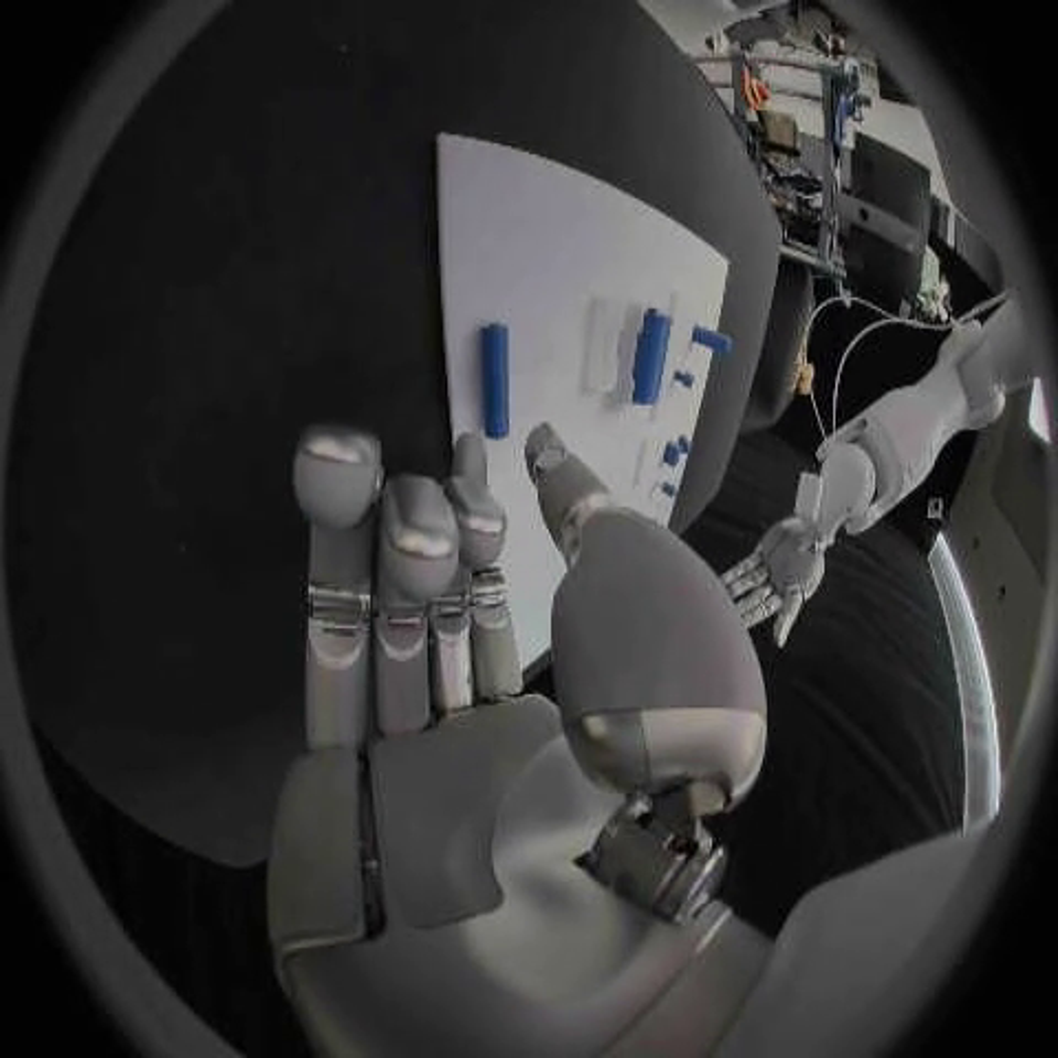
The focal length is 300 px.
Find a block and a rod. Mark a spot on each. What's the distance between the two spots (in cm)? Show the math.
Block: at (651, 355), depth ≈ 19.7 cm
Rod: at (494, 382), depth ≈ 14.5 cm
Difference in the image plane ≈ 12.1 cm
Depth difference = 19.7 − 14.5 = 5.2 cm
Distance = √(difference in the image plane² + depth difference²) = √(12.1² + 5.2²) = 13.2 cm
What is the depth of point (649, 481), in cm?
34.3
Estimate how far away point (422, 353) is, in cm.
13.4
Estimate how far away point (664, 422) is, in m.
0.30
